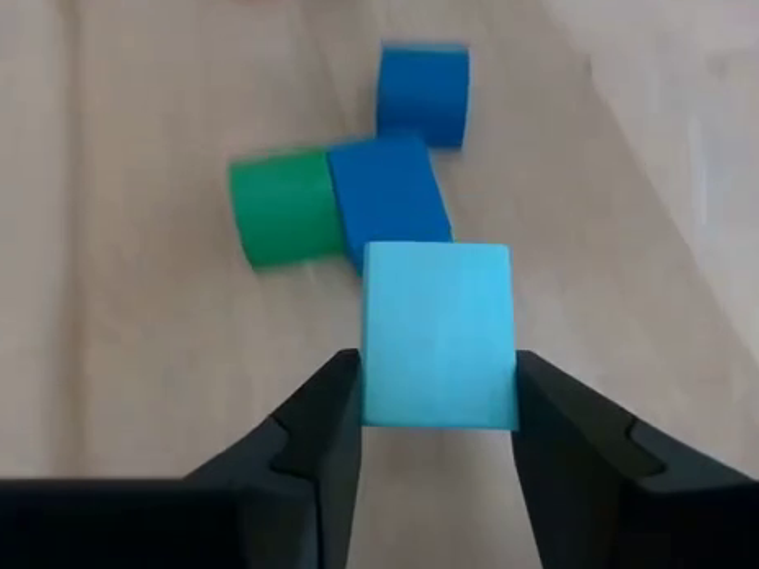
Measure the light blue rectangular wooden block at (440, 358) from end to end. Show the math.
Physical size ≈ 3.5 cm
Edge pixels: (440, 242), (440, 425)
Size in the image = 425 − 242 = 183 px
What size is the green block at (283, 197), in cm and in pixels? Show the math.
Physical size ≈ 3.2 cm
Edge pixels: (275, 156), (296, 260)
Size in the image = √((296 − 275)² + (260 − 156)²) = 106 px
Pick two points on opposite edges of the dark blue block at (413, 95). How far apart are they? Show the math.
Physical size ≈ 3.0 cm
Edge pixels: (378, 94), (468, 97)
Size in the image = √((468 − 378)² + (97 − 94)²) = 90 px
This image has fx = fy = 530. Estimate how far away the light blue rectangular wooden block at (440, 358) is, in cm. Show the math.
Depth = focal length × physical size ÷ size in the image = 530 × 3.5 ÷ 183 = 10.1 cm
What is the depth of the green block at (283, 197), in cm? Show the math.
Depth = focal length × physical size ÷ size in the image = 530 × 3.2 ÷ 106 = 16.0 cm
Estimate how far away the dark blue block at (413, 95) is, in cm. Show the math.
Depth = focal length × physical size ÷ size in the image = 530 × 3.0 ÷ 90 = 17.7 cm
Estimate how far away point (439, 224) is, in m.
0.150
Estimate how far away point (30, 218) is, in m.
0.178
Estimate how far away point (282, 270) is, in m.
0.167
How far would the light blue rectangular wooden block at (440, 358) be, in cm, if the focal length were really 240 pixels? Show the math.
Depth = focal length × physical size ÷ size in the image = 240 × 3.5 ÷ 183 = 4.6 cm
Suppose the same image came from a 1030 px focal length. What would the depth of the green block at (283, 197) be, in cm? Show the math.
Depth = focal length × physical size ÷ size in the image = 1030 × 3.2 ÷ 106 = 31.1 cm
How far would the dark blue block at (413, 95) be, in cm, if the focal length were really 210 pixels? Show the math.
Depth = focal length × physical size ÷ size in the image = 210 × 3.0 ÷ 90 = 7.0 cm
